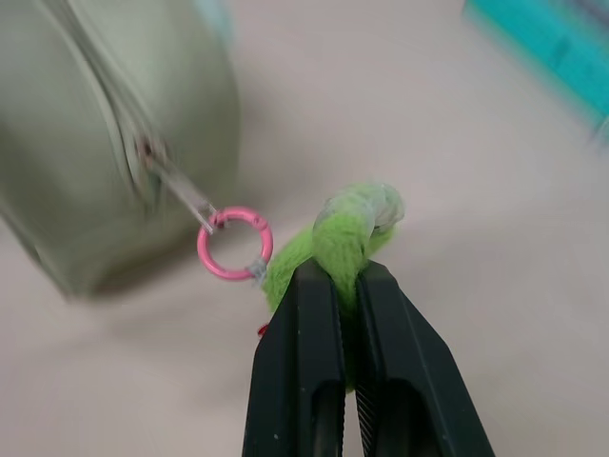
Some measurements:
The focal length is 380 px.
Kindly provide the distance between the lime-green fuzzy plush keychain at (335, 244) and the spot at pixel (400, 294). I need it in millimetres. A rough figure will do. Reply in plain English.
The distance separating the lime-green fuzzy plush keychain at (335, 244) and the spot at pixel (400, 294) is roughly 16 millimeters.

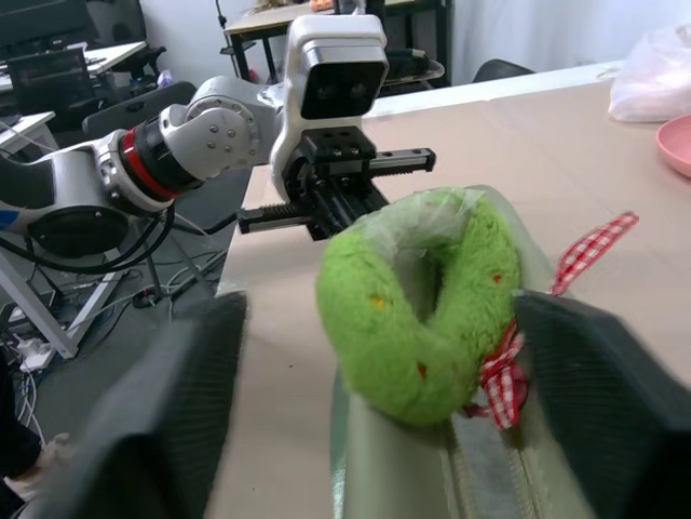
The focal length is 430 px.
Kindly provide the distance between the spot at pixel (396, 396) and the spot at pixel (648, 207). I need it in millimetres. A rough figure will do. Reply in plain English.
The distance separating the spot at pixel (396, 396) and the spot at pixel (648, 207) is roughly 415 millimeters.

